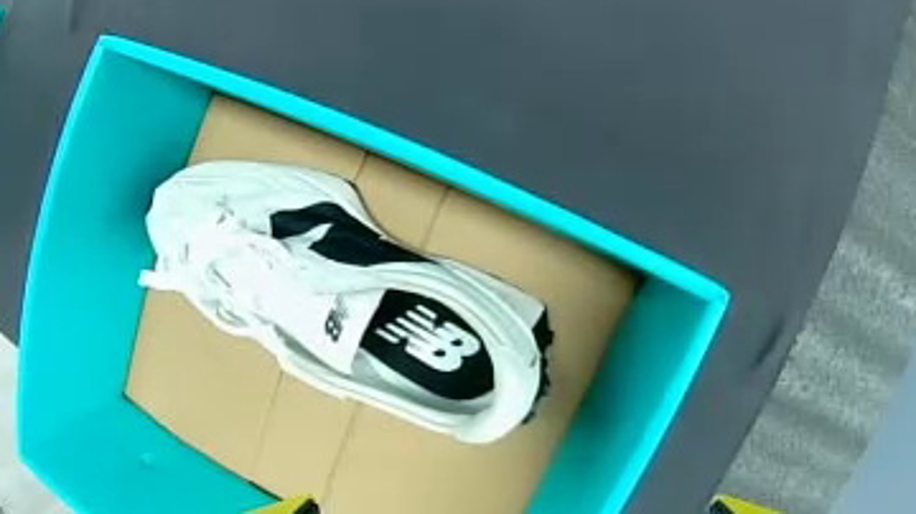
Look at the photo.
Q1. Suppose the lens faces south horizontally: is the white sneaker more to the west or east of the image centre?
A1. east

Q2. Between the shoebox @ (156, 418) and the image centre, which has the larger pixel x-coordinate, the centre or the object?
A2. the centre

